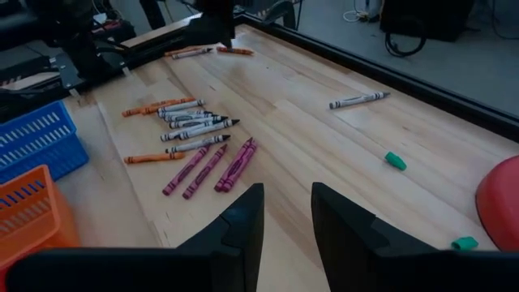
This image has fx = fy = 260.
Q: camera image wise should i go up or down to be aiming at the orange basket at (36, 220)
A: Down.
Q: how far ahead along the gripper direction is the orange basket
A: The orange basket: 16.6 centimetres.
Q: What is the projected distance from the fingertips to the magenta crayon at (246, 145) along the approach direction?
A: About 23.4 centimetres along the axis.
Q: Would a move to the left bring the gripper in line with the magenta crayon at (246, 145)?
A: yes
Q: gripper to the orange basket: go left or go right?
A: Left.
Q: Please estimate how far the grey-white crayon at (345, 102) lies ahead of the gripper tips along its pointing axis.
A: 29.0 centimetres more.
